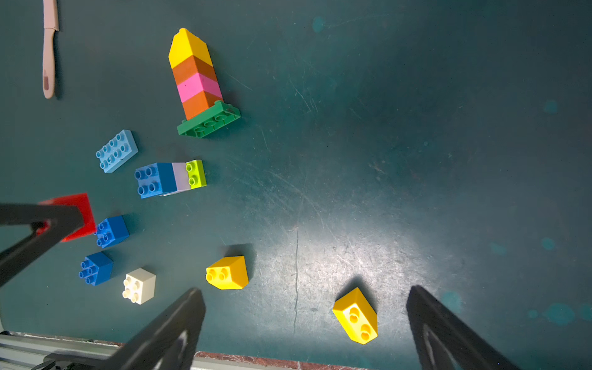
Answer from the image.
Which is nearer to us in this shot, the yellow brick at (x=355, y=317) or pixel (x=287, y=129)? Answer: The yellow brick at (x=355, y=317)
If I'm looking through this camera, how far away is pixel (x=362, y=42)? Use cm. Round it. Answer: Approx. 20 centimetres
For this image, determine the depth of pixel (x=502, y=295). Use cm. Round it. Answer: Approx. 18 centimetres
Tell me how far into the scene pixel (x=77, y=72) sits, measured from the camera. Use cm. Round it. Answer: Approx. 34 centimetres
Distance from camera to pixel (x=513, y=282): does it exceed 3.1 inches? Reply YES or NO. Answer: YES
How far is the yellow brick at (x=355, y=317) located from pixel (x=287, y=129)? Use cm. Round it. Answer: Approx. 19 centimetres
